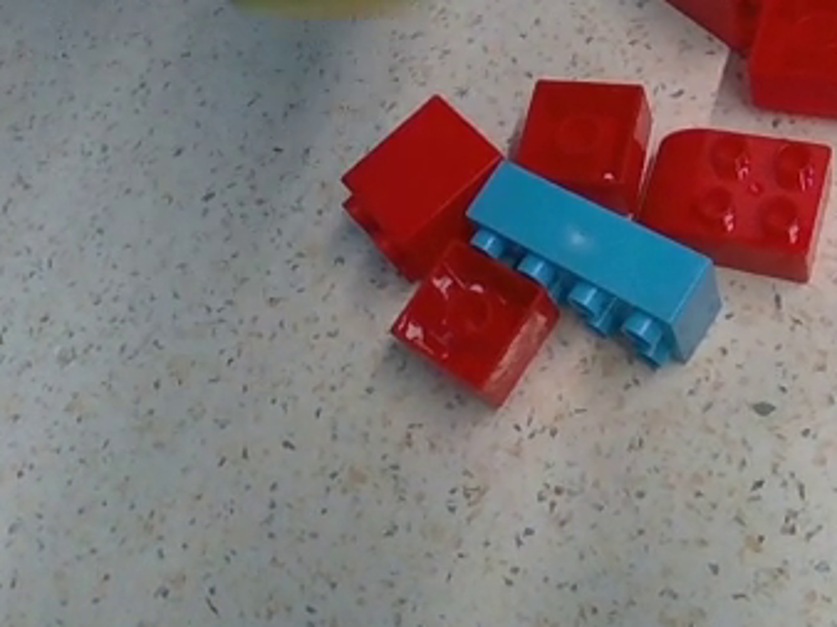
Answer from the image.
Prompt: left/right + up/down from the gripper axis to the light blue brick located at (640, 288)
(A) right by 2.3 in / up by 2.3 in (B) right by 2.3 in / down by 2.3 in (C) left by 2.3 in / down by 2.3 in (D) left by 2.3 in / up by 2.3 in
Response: (B) right by 2.3 in / down by 2.3 in

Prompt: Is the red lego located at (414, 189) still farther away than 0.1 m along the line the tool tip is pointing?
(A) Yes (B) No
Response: (A) Yes

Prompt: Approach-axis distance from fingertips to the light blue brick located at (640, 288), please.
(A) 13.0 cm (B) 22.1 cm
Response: (A) 13.0 cm

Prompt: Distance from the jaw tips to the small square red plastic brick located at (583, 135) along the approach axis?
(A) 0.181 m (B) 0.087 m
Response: (A) 0.181 m

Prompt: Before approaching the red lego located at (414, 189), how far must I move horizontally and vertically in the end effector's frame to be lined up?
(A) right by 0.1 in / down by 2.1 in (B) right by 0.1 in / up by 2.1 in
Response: (A) right by 0.1 in / down by 2.1 in

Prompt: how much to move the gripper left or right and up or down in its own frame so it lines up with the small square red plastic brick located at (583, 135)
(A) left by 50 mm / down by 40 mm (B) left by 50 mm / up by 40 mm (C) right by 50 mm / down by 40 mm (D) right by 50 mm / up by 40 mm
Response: (C) right by 50 mm / down by 40 mm

